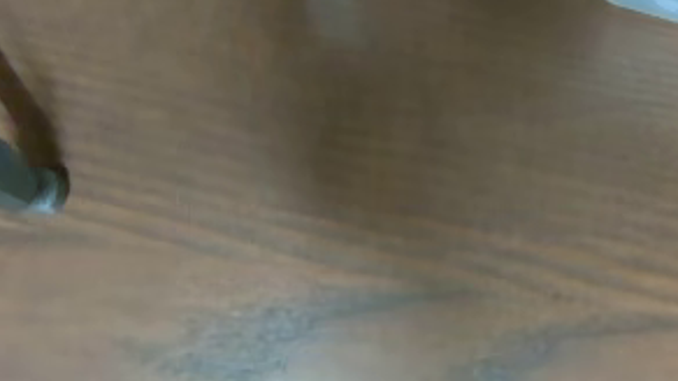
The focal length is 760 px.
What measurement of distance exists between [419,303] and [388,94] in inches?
3.23

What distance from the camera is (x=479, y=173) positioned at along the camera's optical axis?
0.962 ft

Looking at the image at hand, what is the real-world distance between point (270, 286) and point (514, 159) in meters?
0.106

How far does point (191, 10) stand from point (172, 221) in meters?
0.082

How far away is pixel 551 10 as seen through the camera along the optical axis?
0.298 m

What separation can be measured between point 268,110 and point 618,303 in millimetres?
156

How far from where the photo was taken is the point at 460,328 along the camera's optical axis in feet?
0.944

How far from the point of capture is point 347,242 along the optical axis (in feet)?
0.962

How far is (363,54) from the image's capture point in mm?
300

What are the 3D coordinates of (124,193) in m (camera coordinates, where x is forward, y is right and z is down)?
(0.299, -0.078, 0.001)

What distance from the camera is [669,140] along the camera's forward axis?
29.0cm

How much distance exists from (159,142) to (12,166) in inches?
1.93

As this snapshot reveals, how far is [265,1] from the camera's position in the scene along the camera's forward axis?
30.4 centimetres

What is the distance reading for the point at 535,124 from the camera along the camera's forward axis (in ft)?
0.964

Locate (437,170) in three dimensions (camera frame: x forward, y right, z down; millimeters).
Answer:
(294, 39, -8)

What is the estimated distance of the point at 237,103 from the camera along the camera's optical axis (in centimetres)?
30.1

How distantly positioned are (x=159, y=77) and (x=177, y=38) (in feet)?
0.055

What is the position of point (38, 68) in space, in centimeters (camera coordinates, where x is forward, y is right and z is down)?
(30.6, -11.0, -4.6)
